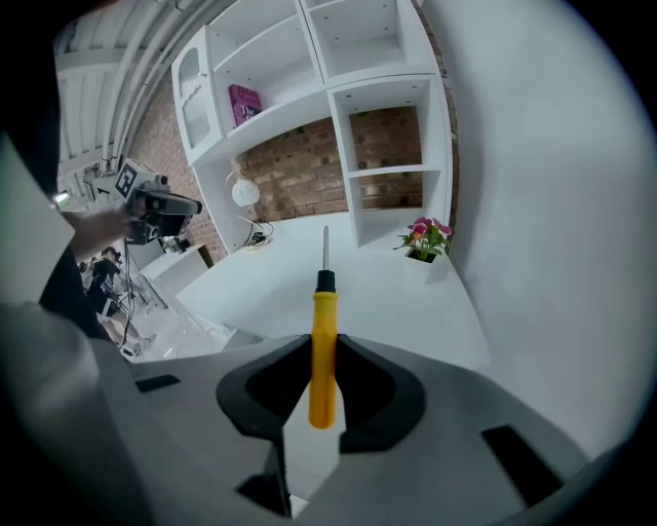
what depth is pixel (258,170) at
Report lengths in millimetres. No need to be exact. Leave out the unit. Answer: 802
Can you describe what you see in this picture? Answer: A black-jawed gripper holds a yellow-handled screwdriver in front of a white desk with shelves, a potted pink flower and a purple box, with a brick wall behind and part of a person on the left.
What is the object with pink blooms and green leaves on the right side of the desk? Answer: A potted flowering plant.
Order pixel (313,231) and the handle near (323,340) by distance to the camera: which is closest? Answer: handle near (323,340)
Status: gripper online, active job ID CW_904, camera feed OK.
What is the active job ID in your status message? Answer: CW_904
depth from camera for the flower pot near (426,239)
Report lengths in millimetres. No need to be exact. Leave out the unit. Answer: 310
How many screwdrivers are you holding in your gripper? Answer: You are holding one screwdriver.
